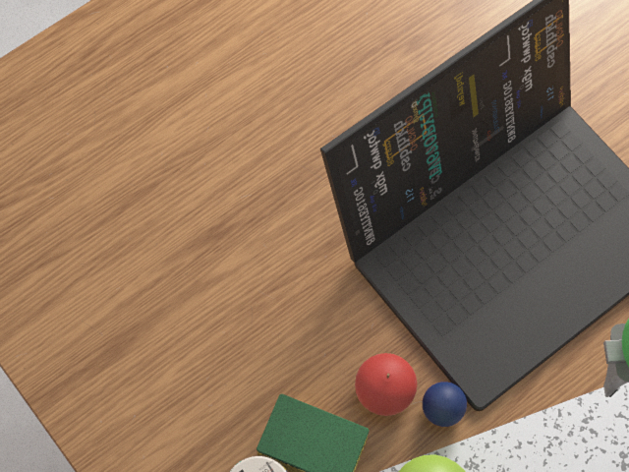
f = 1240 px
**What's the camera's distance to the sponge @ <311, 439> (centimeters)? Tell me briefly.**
From the viewpoint of this photo, the sponge @ <311, 439> is 121 cm away.

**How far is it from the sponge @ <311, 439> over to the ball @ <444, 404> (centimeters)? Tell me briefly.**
The sponge @ <311, 439> and the ball @ <444, 404> sit about 14 cm from each other.

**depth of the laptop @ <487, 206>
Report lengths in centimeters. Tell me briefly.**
The camera sees the laptop @ <487, 206> at a depth of 133 cm.

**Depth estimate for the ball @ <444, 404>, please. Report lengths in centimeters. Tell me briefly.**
The ball @ <444, 404> appears at a camera distance of 122 cm.

